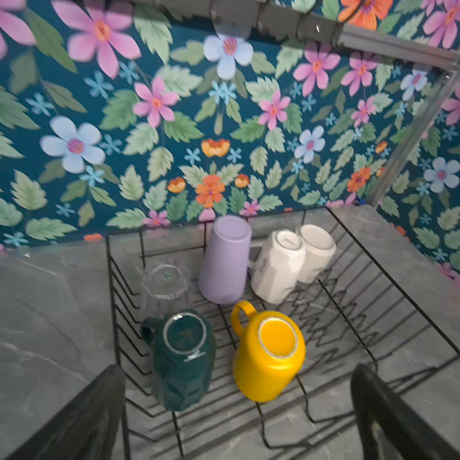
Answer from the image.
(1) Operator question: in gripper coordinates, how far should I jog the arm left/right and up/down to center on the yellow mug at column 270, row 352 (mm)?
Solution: Move the gripper 34 mm right and 168 mm down.
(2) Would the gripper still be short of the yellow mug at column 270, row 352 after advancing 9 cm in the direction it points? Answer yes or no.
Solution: Yes
